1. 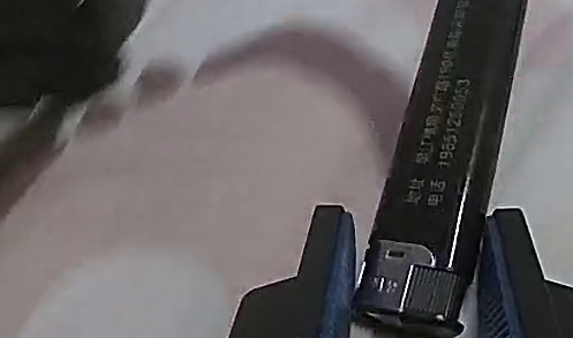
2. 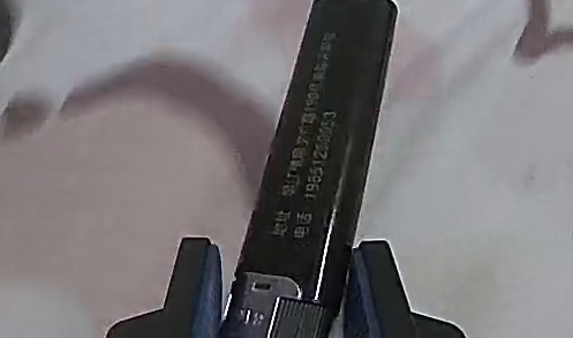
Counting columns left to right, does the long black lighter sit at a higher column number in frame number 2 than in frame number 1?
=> no
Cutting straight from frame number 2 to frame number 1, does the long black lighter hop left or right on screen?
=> right
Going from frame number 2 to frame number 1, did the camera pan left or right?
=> left
